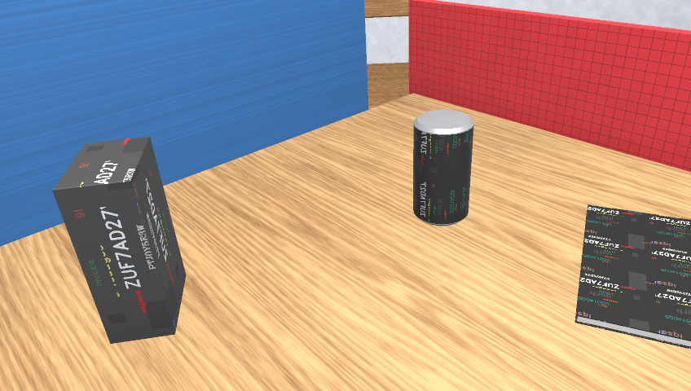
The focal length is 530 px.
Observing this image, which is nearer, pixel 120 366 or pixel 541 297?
pixel 120 366

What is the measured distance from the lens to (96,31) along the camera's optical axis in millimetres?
771

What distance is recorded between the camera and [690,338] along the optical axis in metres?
0.438

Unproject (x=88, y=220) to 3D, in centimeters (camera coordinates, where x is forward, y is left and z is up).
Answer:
(42.2, 20.4, -2.0)

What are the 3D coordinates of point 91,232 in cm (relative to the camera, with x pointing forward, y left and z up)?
(42.8, 20.4, -3.0)

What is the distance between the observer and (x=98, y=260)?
0.441m

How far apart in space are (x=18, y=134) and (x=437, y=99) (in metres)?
0.685

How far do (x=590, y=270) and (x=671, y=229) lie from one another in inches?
5.05

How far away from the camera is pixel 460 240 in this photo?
0.595 meters

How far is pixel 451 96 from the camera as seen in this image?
3.163ft

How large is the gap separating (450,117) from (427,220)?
0.121m

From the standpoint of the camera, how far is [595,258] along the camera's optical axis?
538 mm

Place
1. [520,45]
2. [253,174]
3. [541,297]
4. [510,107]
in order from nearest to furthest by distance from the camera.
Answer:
[541,297] → [253,174] → [520,45] → [510,107]

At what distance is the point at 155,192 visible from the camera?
1.583 ft

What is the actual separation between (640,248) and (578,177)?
0.174m

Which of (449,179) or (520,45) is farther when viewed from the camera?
(520,45)

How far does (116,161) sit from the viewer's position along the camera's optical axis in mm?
443

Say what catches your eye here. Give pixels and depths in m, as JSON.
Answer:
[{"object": "box", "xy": [124, 237], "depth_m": 0.434}, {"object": "can", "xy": [442, 166], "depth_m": 0.580}]
